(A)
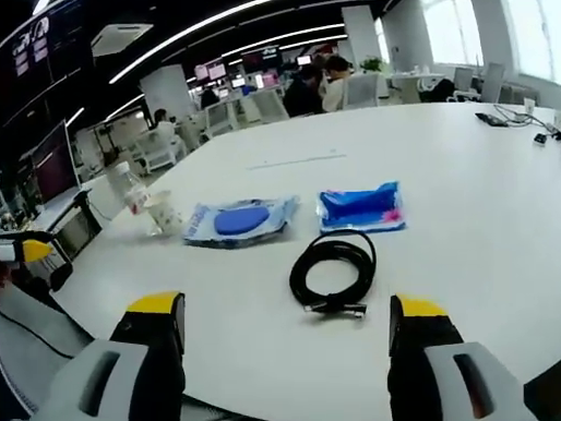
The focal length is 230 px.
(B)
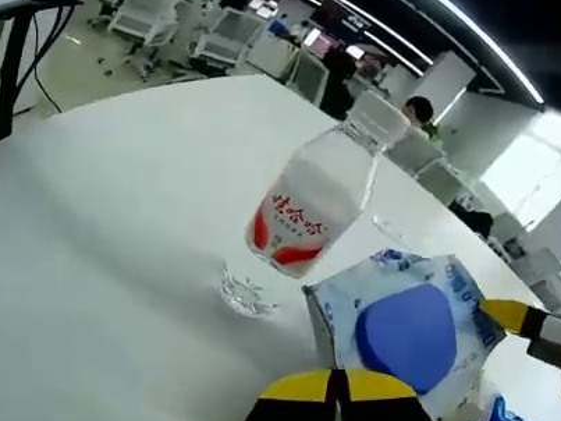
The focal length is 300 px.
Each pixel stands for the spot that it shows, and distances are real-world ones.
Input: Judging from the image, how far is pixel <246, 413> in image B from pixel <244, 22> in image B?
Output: The distance is about 302.1 cm.
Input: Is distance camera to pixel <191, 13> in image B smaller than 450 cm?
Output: yes
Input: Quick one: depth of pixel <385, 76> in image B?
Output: 554.0 cm or so.
